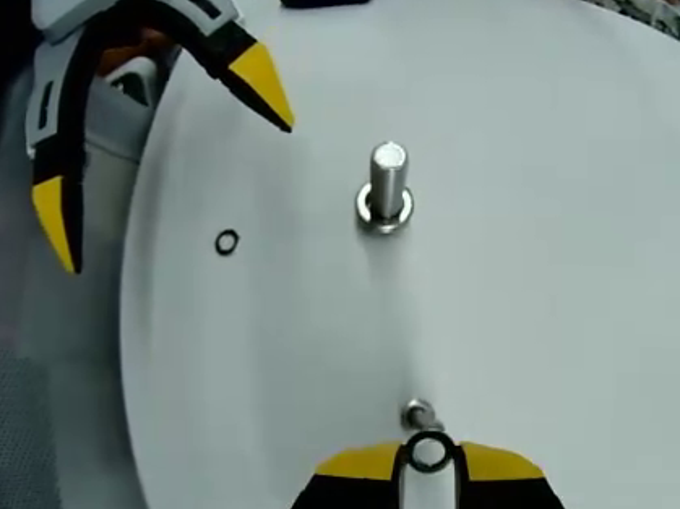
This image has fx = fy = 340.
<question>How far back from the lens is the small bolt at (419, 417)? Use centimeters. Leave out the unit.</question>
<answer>17.1</answer>
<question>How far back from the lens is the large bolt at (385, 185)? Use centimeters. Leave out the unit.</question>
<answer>17.5</answer>
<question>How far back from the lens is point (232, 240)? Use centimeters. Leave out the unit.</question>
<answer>23.0</answer>
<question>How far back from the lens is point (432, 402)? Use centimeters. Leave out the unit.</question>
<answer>18.1</answer>
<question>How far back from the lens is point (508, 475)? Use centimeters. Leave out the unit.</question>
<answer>6.8</answer>
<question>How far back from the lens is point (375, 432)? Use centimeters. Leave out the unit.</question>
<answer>17.9</answer>
